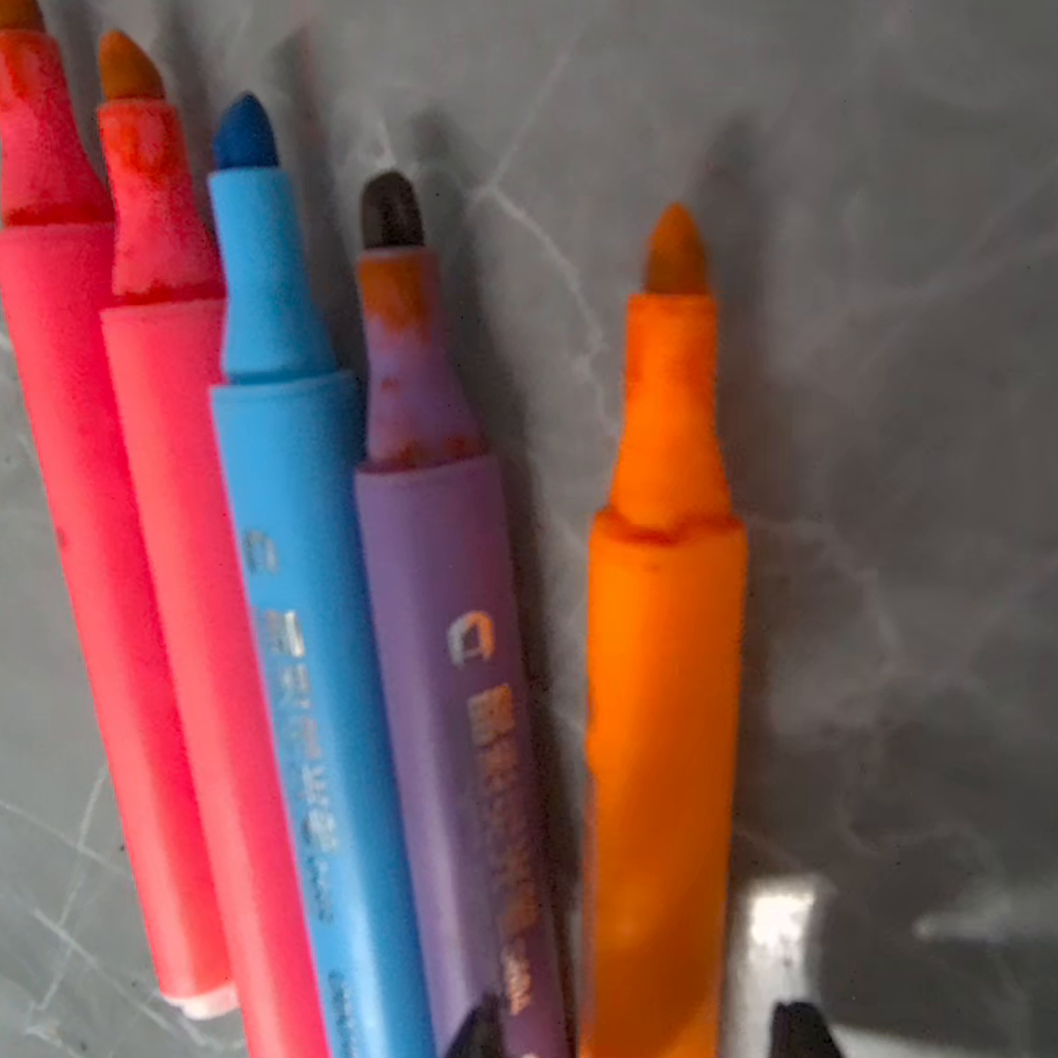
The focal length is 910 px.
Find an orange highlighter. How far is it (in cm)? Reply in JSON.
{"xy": [669, 535], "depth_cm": 8.2}
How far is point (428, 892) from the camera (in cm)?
10.1
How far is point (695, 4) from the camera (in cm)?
8.1
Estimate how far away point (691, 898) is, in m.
0.09
